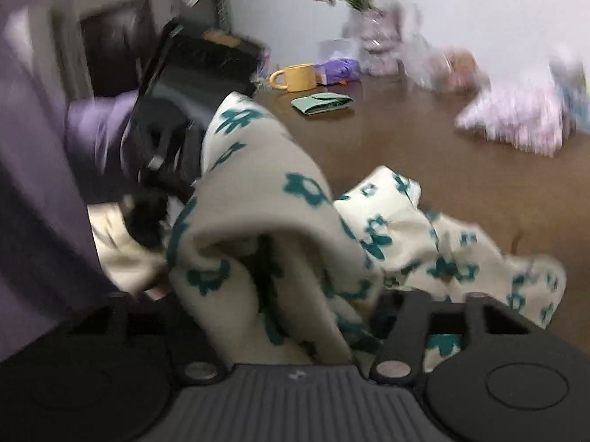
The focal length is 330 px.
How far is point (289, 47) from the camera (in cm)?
188.6
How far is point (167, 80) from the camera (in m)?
0.247
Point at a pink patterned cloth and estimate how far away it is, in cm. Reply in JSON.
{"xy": [522, 112], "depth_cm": 39.6}
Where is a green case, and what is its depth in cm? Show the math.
Location: (319, 103)
Edge pixels: (294, 107), (350, 97)
Span in the image = √((350 - 294)² + (107 - 97)²) = 57 px
Actual span ≈ 12.7 cm
Depth = focal length · actual span / span in the image = 330 · 12.7 / 57 = 73.5 cm
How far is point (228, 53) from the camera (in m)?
0.261
